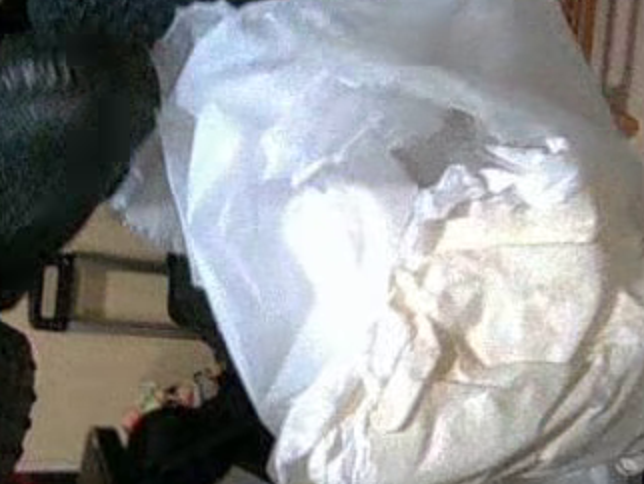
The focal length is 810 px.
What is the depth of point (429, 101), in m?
0.07
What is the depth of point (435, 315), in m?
0.07
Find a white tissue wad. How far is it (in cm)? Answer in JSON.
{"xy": [393, 179], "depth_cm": 7.3}
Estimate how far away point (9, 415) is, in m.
0.09
